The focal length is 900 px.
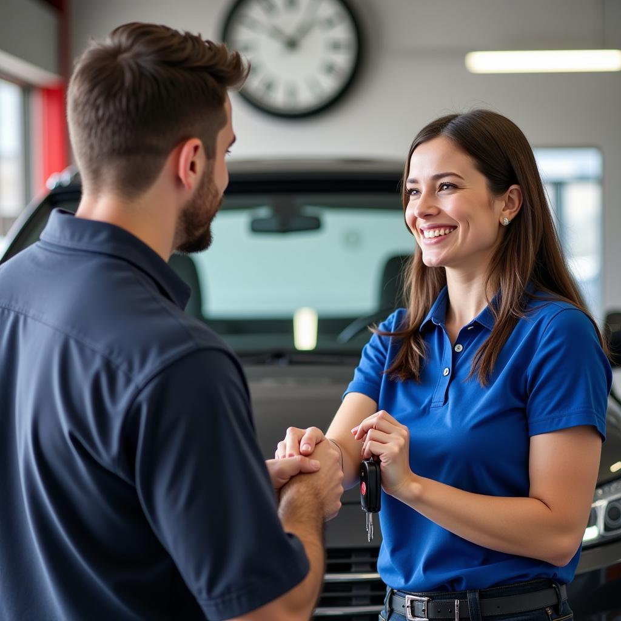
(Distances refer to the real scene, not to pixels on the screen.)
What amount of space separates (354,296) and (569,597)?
1.48 m

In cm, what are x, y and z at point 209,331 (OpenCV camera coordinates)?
(-11, 2, 102)

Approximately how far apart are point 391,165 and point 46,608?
78.6 inches

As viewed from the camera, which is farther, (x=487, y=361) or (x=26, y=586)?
(x=487, y=361)

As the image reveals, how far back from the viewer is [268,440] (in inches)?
79.0

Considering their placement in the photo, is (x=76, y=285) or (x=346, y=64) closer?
(x=76, y=285)

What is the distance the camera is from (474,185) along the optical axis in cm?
159

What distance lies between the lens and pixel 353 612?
1.85m

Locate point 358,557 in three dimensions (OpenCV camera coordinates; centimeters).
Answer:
(10, 51, 187)

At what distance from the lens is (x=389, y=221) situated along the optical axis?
113 inches

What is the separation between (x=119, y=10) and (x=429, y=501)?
668 centimetres

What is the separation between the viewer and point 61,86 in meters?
7.32

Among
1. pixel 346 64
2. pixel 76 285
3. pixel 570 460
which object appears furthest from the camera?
pixel 346 64

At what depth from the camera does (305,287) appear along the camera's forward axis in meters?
3.21

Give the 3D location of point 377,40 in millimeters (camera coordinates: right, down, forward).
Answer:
(536, -2157, 7176)

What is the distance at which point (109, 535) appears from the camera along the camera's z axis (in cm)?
100

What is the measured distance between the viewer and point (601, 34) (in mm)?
7141

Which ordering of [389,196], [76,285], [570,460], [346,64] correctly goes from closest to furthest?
[76,285] → [570,460] → [389,196] → [346,64]

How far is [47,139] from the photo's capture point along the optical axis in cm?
733

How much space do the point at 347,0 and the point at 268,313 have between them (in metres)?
4.73

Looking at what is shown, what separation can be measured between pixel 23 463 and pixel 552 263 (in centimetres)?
99

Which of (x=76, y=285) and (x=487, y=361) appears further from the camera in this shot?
(x=487, y=361)

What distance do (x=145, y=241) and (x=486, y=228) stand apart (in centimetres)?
72
